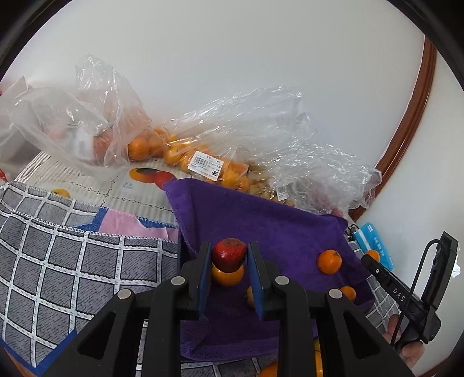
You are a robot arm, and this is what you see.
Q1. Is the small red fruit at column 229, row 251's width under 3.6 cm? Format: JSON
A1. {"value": true}

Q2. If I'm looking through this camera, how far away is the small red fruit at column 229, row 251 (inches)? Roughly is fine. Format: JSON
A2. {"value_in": 4}

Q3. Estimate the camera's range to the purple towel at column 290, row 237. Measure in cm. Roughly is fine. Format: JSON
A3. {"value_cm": 29}

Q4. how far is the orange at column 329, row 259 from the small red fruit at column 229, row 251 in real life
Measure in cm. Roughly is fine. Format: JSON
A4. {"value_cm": 22}

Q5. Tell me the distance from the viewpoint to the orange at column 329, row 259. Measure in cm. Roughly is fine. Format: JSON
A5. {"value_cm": 24}

